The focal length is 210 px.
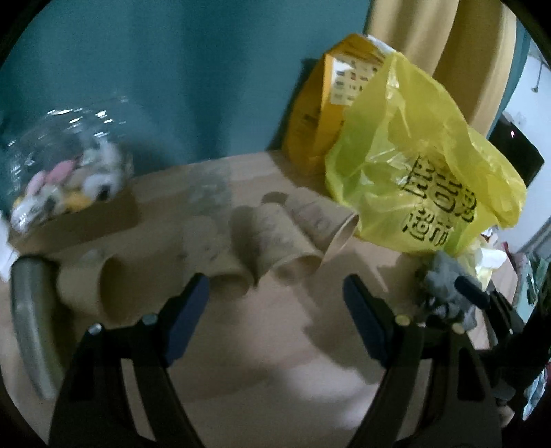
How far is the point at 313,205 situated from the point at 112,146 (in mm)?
290

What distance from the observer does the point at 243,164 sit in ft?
1.219

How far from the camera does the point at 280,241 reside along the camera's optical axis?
20.6 cm

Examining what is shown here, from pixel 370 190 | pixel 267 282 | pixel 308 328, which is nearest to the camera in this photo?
pixel 308 328

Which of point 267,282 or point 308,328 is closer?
point 308,328

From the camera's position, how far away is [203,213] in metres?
0.290

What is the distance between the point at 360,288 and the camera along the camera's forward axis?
3.78 inches

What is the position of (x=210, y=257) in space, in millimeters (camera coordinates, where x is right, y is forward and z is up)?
(-57, 180, -30)

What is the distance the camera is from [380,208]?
276 millimetres

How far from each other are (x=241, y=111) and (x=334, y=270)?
0.280 meters

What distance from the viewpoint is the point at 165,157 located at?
33.2 cm

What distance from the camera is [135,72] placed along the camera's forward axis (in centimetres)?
19.7

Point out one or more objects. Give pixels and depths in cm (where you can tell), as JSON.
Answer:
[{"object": "grey metal tumbler", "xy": [29, 321]}, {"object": "yellow plastic bag", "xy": [420, 172], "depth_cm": 24.7}]

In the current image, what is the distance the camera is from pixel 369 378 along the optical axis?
0.181m

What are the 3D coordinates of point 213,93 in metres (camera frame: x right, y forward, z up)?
(-0.093, 0.271, 0.200)

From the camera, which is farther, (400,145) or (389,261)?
(389,261)

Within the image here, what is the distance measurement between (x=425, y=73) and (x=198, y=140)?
36.1 cm

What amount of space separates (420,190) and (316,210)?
170mm
